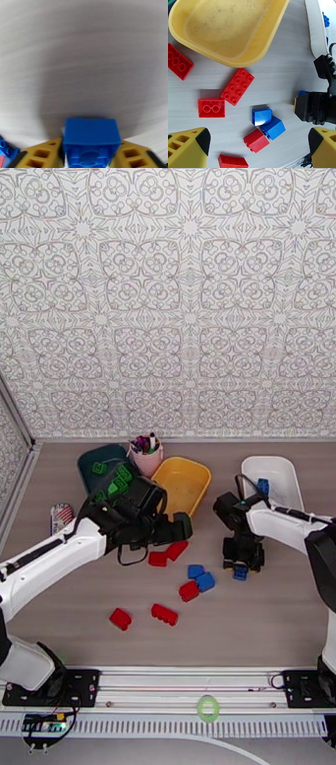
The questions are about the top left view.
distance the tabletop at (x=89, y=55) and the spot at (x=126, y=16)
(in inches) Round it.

1 in.

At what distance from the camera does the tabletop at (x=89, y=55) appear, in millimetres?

54 mm.

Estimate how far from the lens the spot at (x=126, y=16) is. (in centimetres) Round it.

4 cm.

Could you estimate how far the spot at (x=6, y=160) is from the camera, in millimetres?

94 mm.

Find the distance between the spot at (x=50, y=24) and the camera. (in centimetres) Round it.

5 cm.

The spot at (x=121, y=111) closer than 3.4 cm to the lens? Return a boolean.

False

